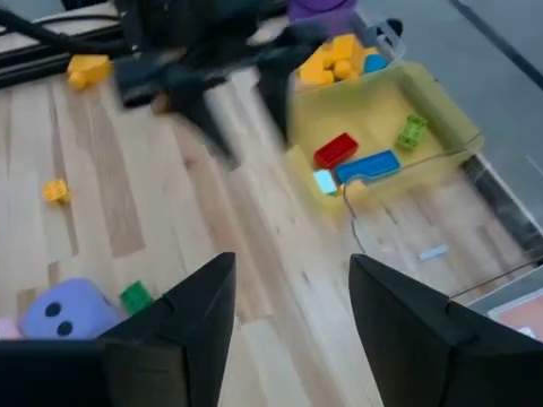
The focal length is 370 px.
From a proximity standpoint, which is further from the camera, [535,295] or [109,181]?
[109,181]

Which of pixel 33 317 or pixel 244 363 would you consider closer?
pixel 33 317

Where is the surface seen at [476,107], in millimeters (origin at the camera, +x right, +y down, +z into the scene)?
(997, -465, 1809)

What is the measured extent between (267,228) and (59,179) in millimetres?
335

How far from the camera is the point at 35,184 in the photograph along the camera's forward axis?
0.55 metres

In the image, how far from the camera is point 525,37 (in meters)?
2.07

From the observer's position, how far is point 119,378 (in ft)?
0.12

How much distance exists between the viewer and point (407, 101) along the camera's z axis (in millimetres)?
641

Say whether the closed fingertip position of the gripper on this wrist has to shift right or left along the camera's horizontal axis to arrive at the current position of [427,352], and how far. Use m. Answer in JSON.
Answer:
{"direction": "right", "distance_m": 0.021}

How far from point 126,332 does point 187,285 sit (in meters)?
0.02

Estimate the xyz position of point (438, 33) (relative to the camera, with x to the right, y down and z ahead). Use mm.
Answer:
(939, -959, 2088)

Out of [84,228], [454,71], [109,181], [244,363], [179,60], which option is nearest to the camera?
[179,60]

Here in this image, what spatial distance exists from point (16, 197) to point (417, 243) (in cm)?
59.7

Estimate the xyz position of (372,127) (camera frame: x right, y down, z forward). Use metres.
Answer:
(0.169, -0.128, 0.620)

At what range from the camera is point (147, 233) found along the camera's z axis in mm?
518

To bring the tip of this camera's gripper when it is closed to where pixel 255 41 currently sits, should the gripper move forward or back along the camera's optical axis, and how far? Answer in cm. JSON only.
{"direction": "forward", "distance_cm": 19.2}

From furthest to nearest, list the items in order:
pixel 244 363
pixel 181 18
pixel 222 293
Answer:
pixel 244 363 → pixel 181 18 → pixel 222 293

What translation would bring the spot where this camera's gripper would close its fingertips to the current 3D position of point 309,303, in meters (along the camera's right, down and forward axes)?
(0.042, 0.111, 0.367)

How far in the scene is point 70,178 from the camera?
0.56 meters

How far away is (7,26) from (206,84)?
0.52 meters

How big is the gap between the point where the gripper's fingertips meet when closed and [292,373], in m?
0.37

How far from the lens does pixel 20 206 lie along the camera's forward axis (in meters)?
0.54

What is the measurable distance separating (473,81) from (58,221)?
2.02m

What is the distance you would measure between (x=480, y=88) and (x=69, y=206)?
1990 mm

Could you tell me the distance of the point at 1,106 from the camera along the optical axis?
2.071 ft

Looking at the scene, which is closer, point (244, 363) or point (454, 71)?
point (244, 363)

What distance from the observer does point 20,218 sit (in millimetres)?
525
